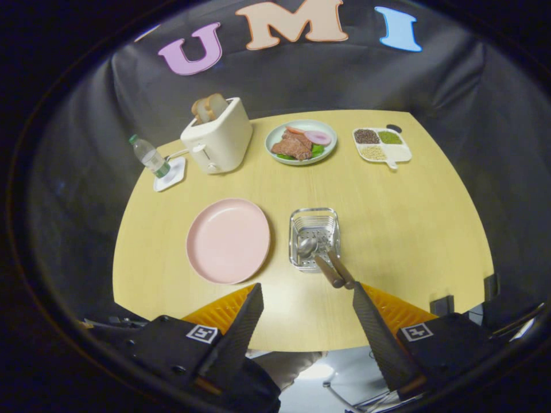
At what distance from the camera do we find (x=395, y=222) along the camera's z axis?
1.102 ft

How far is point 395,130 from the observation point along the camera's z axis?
0.48 m

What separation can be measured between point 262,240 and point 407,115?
29.89 inches

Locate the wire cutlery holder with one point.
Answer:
(314, 238)

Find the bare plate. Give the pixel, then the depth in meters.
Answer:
(228,241), 0.405 meters

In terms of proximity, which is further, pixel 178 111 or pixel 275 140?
pixel 178 111

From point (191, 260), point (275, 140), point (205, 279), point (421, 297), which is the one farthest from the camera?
point (275, 140)

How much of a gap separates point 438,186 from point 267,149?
48.2cm

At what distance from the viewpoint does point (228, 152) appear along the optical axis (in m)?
0.46

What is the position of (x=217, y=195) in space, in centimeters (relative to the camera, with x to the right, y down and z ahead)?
(-15.8, -3.3, 49.1)

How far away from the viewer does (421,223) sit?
0.31 m

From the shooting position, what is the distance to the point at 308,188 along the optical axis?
1.432 feet

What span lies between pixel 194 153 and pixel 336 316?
527mm

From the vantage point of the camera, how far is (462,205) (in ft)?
0.98

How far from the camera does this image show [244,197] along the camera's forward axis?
0.47 m

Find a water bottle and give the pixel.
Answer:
(149, 155)

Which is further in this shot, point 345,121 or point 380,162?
point 345,121

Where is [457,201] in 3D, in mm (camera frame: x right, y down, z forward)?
(454, -22, 308)

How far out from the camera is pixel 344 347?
22.7 cm

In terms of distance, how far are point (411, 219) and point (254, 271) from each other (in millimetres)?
351

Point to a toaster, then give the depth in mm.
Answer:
[217,143], 419 mm
